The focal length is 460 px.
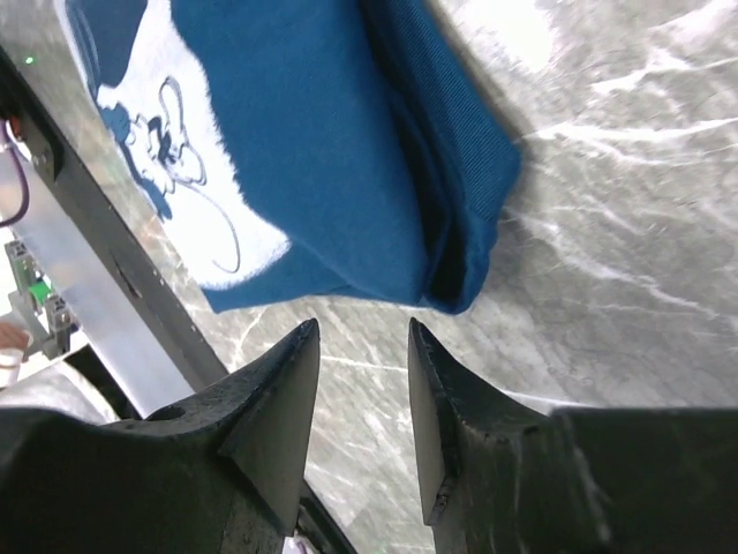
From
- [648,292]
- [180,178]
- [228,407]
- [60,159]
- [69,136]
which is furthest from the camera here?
[60,159]

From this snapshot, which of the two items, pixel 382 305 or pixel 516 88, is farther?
pixel 382 305

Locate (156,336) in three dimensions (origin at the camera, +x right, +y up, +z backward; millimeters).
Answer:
(-249, -70, -506)

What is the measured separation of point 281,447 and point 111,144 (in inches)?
13.86

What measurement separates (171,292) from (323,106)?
331mm

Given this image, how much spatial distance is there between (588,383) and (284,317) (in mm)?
194

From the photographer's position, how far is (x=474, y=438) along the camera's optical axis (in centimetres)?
4.5

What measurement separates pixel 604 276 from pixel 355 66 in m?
0.11

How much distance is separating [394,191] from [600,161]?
63 millimetres

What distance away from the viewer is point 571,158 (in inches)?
5.39

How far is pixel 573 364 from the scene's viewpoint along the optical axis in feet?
0.56

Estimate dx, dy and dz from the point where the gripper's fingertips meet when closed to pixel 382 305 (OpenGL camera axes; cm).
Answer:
(0.7, 0.3, -8.0)

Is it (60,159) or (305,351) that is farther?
(60,159)

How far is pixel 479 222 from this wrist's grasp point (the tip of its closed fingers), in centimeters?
5.4

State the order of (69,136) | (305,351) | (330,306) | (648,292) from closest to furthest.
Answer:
(305,351)
(648,292)
(330,306)
(69,136)

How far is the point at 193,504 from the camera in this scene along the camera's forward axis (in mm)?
57

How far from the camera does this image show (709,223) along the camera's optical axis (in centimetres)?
12.2

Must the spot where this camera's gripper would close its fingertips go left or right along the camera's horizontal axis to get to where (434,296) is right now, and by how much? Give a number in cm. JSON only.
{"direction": "right", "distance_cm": 2.6}

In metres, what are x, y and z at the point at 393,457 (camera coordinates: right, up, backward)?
(0.010, -0.120, -0.295)

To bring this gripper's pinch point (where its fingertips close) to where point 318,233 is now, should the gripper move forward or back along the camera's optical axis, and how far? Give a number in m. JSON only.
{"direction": "forward", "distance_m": 0.028}

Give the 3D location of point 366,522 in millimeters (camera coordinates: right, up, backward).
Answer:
(-10, -207, -377)

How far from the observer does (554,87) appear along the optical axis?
131 mm

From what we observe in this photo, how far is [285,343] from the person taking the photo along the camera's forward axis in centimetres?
12.0

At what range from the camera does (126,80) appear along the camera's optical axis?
21.6 centimetres

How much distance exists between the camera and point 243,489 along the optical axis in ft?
0.23

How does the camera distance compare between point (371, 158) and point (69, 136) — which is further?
point (69, 136)

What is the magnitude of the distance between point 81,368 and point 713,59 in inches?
46.51
